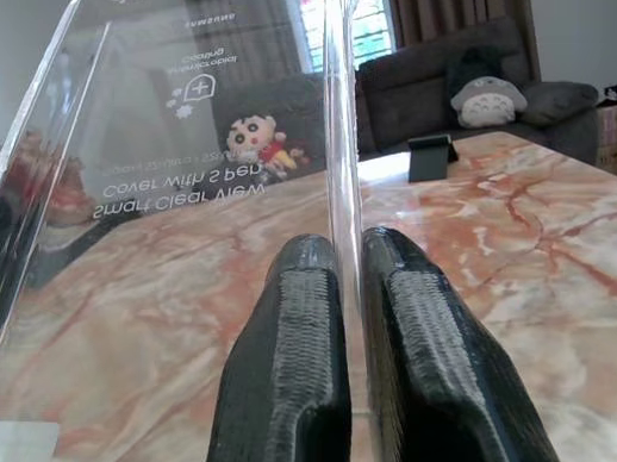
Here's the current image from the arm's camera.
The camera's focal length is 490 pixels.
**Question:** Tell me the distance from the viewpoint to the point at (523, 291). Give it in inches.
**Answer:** 17.1 inches or so.

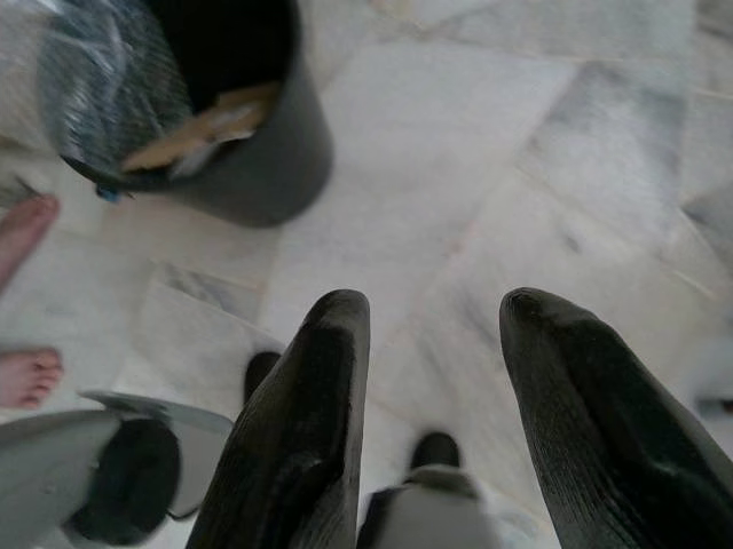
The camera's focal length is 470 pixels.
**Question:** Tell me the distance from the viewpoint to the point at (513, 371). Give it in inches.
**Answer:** 3.8 inches or so.

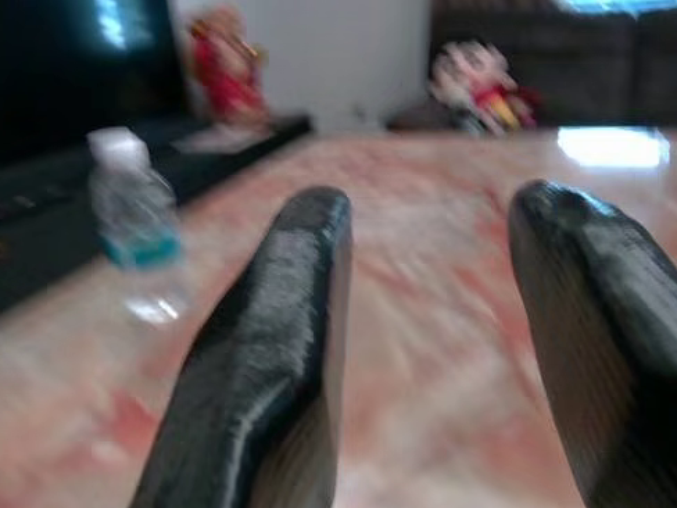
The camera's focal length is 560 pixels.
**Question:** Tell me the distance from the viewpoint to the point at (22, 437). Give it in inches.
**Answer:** 13.2 inches or so.

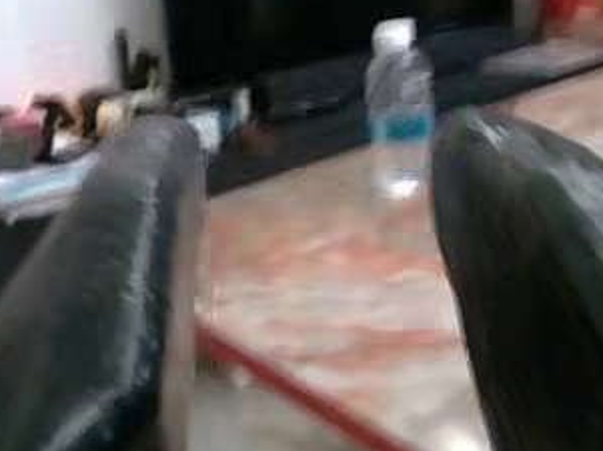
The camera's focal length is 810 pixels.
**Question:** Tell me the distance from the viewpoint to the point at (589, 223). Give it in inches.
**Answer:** 2.8 inches or so.

